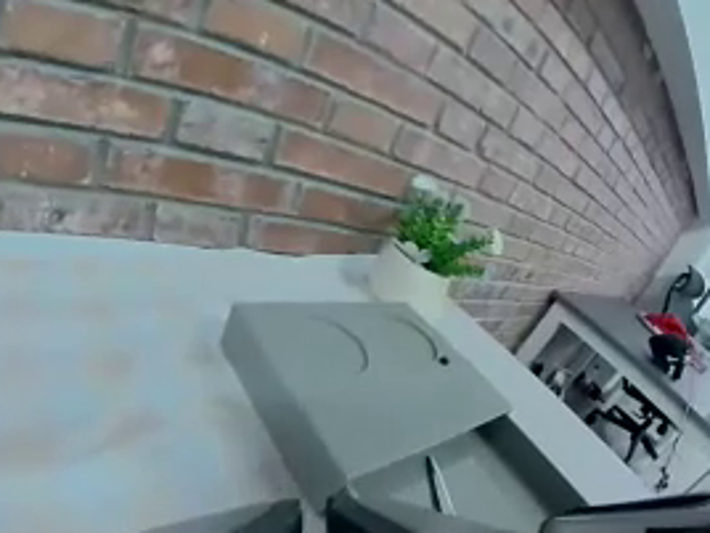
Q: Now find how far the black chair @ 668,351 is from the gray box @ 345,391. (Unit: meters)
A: Estimated: 1.30 m.
